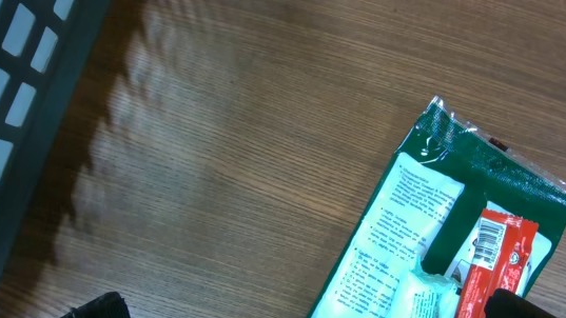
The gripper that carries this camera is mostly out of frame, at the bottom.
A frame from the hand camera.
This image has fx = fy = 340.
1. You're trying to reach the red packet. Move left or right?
right
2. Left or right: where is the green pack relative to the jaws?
right
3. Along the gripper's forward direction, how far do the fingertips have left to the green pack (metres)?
about 0.160 m
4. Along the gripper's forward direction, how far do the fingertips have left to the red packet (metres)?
about 0.114 m
